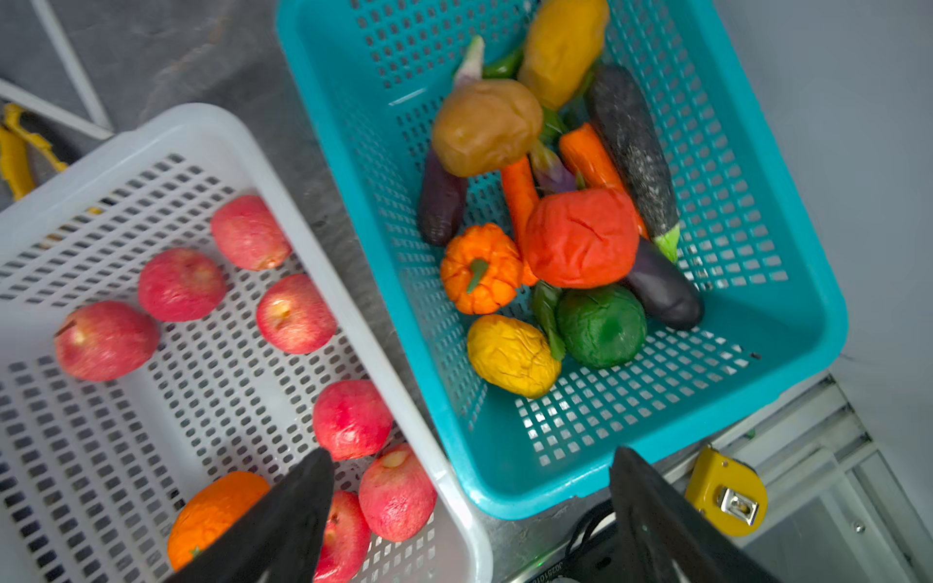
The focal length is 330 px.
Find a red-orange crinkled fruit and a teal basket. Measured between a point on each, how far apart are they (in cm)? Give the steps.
Red-orange crinkled fruit: pixel (581, 236), depth ≈ 20.5 cm
Teal basket: pixel (788, 212), depth ≈ 21.0 cm
Difference across the image ≈ 13.6 cm
Depth difference = 21.0 − 20.5 = 0.5 cm
Total distance = √(difference across the image² + depth difference²) = √(13.6² + 0.5²) = 13.6 cm
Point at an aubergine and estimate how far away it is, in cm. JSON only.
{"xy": [662, 290], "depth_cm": 25.8}
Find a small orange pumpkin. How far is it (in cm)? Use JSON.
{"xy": [479, 268], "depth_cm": 24.9}
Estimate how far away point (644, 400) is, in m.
0.229
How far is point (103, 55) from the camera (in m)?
0.314
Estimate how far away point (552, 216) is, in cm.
21.2
